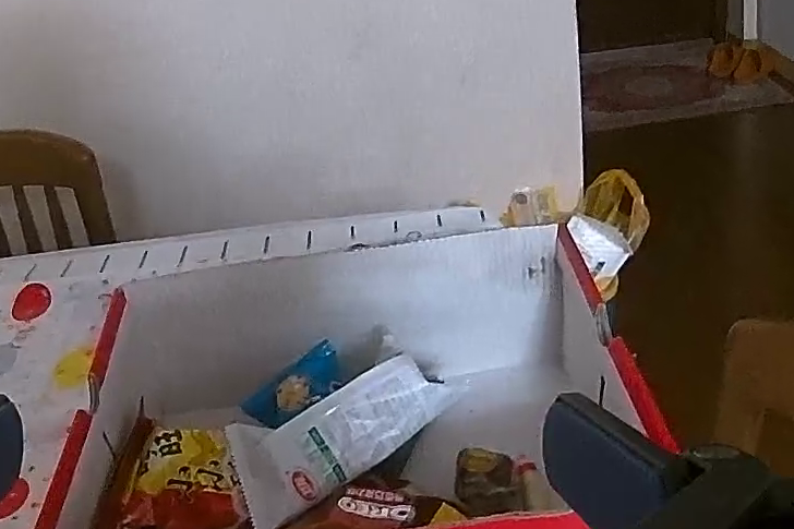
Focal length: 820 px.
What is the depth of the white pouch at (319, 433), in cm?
42.3
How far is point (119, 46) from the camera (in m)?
1.320
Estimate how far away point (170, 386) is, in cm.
52.8
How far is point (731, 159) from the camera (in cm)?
211.5
